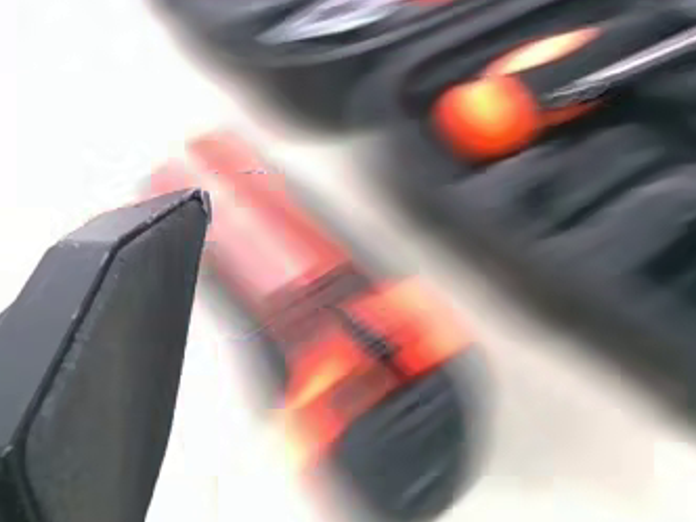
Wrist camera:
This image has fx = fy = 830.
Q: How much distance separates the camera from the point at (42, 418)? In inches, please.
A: roughly 2.5 in
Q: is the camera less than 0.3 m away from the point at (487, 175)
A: yes
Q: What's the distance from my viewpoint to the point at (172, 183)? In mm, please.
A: roughly 223 mm
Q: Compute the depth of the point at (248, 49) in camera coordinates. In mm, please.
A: roughly 239 mm
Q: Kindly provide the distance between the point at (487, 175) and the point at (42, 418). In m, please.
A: roughly 0.146 m
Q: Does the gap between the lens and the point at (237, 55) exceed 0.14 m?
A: yes
